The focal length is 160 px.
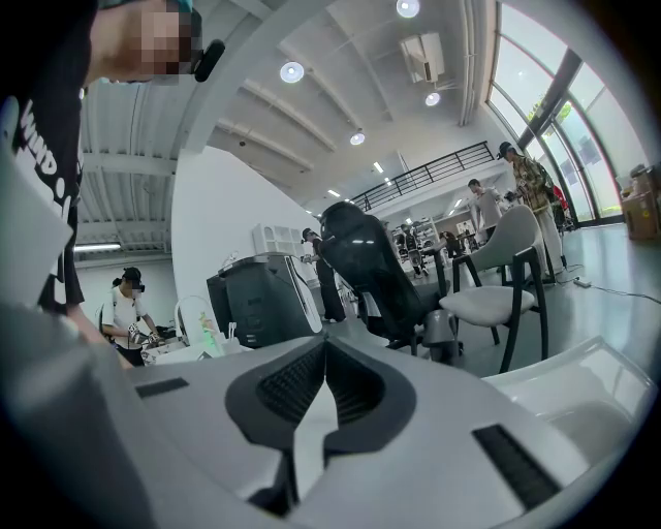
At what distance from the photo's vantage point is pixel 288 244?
283.7 cm

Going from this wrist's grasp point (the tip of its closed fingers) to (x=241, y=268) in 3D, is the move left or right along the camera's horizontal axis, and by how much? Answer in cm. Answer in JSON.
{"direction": "left", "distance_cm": 66.0}

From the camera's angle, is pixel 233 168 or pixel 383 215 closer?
pixel 233 168

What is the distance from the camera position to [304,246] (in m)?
3.17

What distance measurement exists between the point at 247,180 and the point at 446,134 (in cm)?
628.3

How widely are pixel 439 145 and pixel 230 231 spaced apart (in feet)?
21.46

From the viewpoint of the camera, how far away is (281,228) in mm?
2798

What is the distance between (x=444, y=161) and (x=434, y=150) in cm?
58.1

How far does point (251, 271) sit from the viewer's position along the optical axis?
1083 mm

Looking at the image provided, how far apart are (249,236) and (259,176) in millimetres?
1549

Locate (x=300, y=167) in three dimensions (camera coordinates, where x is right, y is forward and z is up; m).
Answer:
(-1.265, 5.977, 3.991)

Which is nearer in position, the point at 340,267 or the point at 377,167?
the point at 340,267

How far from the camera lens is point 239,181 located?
7.978 feet

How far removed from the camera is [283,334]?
1025 millimetres

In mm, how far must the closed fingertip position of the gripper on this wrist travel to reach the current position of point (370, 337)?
1596

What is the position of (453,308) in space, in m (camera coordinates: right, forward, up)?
(0.550, 0.570, -0.206)

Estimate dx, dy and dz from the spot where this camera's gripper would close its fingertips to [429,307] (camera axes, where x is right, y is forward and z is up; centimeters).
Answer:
(52.0, 60.4, -18.2)

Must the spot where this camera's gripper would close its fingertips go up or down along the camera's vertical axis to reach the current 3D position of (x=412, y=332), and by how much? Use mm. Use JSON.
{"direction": "down", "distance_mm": 399}

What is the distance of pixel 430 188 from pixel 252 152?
6147mm

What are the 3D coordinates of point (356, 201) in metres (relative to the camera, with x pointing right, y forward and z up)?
(1.081, 5.974, 2.404)

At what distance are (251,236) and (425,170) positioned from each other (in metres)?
5.50

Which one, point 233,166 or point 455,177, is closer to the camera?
point 233,166

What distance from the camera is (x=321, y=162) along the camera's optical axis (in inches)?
239.34

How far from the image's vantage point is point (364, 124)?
446.5 centimetres

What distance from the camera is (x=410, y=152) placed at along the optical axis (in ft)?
14.92

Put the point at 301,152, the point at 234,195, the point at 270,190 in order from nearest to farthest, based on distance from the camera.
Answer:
the point at 234,195
the point at 270,190
the point at 301,152

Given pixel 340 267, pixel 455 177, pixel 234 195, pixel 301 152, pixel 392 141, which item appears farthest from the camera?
pixel 301 152
